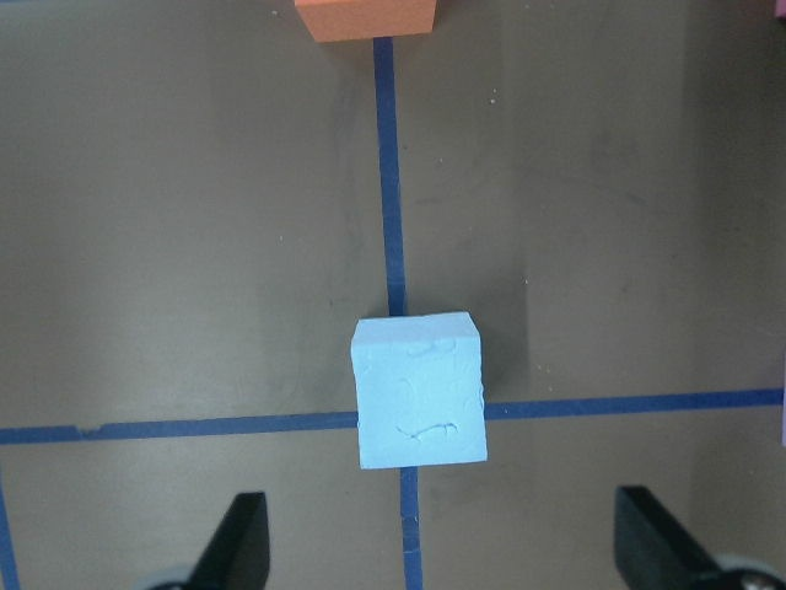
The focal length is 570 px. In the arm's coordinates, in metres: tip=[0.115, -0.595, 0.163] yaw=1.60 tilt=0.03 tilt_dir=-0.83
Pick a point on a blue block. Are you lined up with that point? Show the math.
Blue block: pixel (418, 389)
Spot straight below the gripper: (427, 398)
Error right in the picture ≈ -0.004 m
Error up in the picture ≈ 0.005 m
Picture right, in the arm's axes = (cos(yaw), sin(yaw)) = (cos(1.60), sin(1.60)) = (-0.029, 1.000)
Picture up, in the arm's axes = (-sin(yaw), cos(yaw)) = (-1.000, -0.029)
Move = error right × picture right + error up × picture up = -0.004 × (-0.029, 1.000) + 0.005 × (-1.000, -0.029) = (-0.005, -0.004) m
Target = tip + move = (0.115, -0.595) + (-0.005, -0.004) = (0.110, -0.599) m
Distance to move = √((-0.005)² + (-0.004)²) = 0.006 m
Lined up (within 0.02 m)? 0.006 < 0.02, so yes
